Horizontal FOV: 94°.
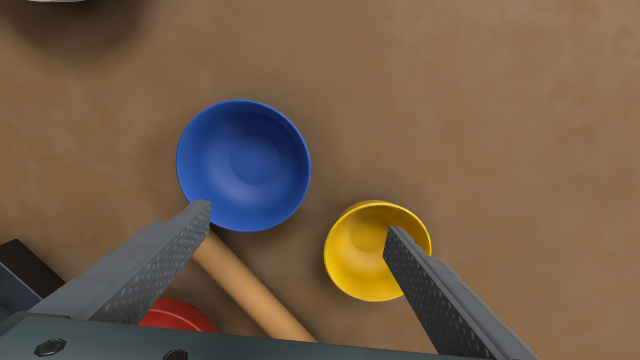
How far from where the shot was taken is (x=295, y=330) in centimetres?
30.3

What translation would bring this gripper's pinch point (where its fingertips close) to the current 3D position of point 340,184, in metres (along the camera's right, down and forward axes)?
(0.034, -0.030, 0.088)

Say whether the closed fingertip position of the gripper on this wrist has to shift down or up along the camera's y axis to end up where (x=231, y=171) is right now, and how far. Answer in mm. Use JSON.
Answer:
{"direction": "up", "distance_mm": 42}

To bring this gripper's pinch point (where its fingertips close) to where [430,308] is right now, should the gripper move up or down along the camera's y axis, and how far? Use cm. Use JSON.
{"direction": "down", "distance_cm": 2.5}

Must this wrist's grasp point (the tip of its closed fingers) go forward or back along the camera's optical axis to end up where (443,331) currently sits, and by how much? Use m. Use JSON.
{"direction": "back", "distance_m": 0.081}

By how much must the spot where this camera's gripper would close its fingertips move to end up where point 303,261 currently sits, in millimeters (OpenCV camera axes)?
(-4, 51, 106)

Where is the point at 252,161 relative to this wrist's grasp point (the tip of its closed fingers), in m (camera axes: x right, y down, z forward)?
(-0.050, -0.052, 0.076)

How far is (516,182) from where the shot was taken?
0.29 metres

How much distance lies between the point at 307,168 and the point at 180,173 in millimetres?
102

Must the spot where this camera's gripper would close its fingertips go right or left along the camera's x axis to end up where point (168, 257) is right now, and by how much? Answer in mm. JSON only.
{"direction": "left", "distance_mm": 54}

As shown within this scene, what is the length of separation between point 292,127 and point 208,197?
0.10 metres

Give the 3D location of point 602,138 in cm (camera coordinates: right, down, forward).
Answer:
(26.9, -4.0, 28.4)

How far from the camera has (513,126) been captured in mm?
281

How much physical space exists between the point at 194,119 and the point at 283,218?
0.341 ft

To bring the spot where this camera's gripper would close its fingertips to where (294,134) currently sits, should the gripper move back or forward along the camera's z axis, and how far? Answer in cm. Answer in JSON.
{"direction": "forward", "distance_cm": 3.9}

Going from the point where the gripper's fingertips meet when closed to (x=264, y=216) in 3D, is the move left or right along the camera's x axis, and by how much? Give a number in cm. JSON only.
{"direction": "left", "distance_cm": 3.6}

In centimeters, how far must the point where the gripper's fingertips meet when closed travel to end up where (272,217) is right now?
6.0

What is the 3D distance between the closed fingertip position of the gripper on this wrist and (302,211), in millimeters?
94

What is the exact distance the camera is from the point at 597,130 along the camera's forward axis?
28.2cm

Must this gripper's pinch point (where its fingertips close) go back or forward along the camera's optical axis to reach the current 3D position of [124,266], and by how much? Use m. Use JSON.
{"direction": "back", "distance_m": 0.097}
